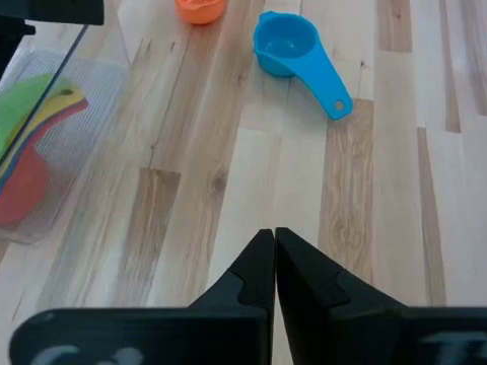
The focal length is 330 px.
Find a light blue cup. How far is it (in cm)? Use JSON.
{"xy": [287, 47], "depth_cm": 34.2}
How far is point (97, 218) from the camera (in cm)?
29.2
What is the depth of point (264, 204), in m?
0.298
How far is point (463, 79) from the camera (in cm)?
35.6
